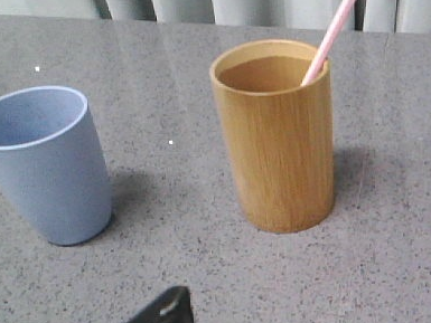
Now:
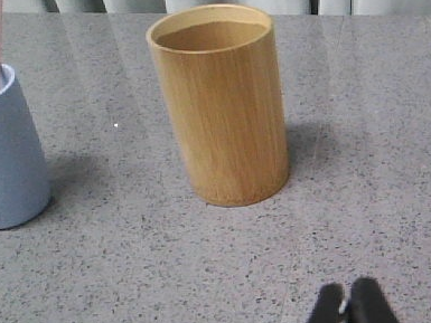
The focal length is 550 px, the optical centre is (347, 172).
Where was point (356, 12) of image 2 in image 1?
[401, 29]
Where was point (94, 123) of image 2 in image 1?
[150, 139]
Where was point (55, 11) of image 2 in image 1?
[108, 18]
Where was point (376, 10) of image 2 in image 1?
[421, 27]
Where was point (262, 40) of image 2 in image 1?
[320, 82]
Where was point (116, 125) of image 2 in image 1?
[171, 142]
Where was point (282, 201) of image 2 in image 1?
[330, 230]
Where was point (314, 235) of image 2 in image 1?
[361, 267]
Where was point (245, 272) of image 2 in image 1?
[296, 302]
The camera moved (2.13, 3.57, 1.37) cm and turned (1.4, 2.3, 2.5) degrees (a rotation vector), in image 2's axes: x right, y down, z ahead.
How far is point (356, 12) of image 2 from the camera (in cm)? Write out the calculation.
In image 1: (401, 29)
Lens distortion: small
Without the rotation = (401, 29) rotated by (-1.4, -2.3, -2.5) degrees = (373, 42)
Disparity in y = 42 − 12 = 30 px
Pixels from centre = 42 − 172 = -130 px
Depth = (focal length × move down − pixels from centre × move ahead) ÷ disparity = (550 × 3.57 − (-130) × 1.37) ÷ 30 = (1963.5 − (-178.1)) ÷ 30 = 2141.6 ÷ 30 = 71.4 cm
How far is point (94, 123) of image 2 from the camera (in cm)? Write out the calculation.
In image 1: (150, 139)
Lens distortion: small
Without the rotation = (150, 139) rotated by (-1.4, -2.3, -2.5) degrees = (124, 161)
Disparity in y = 161 − 123 = 38 px
Pixels from centre = 161 − 172 = -11 px
Depth = (focal length × move down − pixels from centre × move ahead) ÷ disparity = (550 × 3.57 − (-11) × 1.37) ÷ 38 = (1963.5 − (-15.07)) ÷ 38 = 1978.57 ÷ 38 = 52.1 cm
